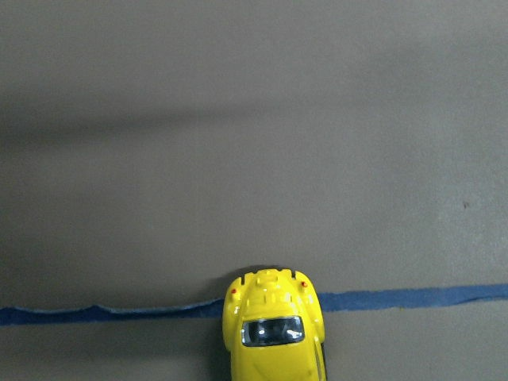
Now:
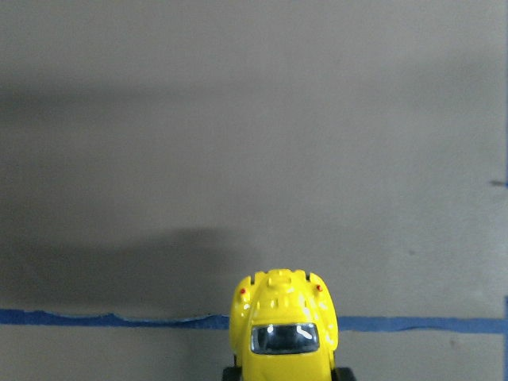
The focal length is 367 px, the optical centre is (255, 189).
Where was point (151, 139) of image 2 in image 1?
[129, 86]
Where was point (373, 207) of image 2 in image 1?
[414, 150]
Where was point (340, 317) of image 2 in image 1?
[380, 292]
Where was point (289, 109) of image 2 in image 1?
[299, 34]
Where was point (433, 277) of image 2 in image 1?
[497, 233]
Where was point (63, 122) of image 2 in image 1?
[22, 74]
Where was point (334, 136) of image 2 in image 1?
[358, 64]
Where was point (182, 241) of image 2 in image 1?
[177, 210]
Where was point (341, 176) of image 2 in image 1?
[371, 114]
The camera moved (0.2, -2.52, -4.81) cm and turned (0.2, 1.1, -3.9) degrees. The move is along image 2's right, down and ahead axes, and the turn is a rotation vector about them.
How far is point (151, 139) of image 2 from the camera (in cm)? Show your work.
In image 1: (129, 86)
Lens distortion: small
Without the rotation = (129, 86) rotated by (-0.2, -1.1, 3.9) degrees = (129, 78)
Disparity in y = 78 - 139 = -61 px
Pixels from centre = 78 - 189 = -111 px
Depth = (focal length * move down - pixels from centre * move ahead) / disparity = (367 * (-2.52) - (-111) * (-4.81)) / (-61) = (-924.84 - 533.91) / (-61) = -1458.75 / (-61) = 23.9 cm
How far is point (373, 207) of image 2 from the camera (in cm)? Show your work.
In image 1: (414, 150)
Lens distortion: small
Without the rotation = (414, 150) rotated by (-0.2, -1.1, 3.9) degrees = (408, 162)
Disparity in y = 162 - 207 = -45 px
Pixels from centre = 162 - 189 = -27 px
Depth = (focal length * move down - pixels from centre * move ahead) / disparity = (367 * (-2.52) - (-27) * (-4.81)) / (-45) = (-924.84 - 129.87) / (-45) = -1054.71 / (-45) = 23.4 cm
